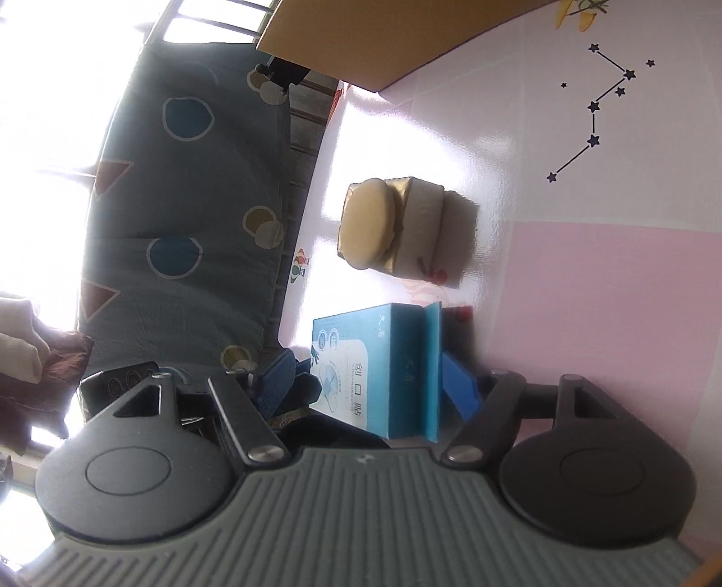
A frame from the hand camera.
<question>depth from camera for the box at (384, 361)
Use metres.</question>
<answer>About 0.164 m from the camera.</answer>
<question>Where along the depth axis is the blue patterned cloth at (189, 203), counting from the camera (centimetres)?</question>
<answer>116.0 cm.</answer>
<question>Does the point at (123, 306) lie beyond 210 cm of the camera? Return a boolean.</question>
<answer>false</answer>
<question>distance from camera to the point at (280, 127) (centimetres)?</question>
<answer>Its depth is about 129.9 cm.</answer>
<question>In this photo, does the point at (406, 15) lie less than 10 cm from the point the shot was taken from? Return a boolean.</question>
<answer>false</answer>
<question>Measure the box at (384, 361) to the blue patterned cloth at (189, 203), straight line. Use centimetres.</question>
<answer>Somewhere around 126.2 cm.</answer>
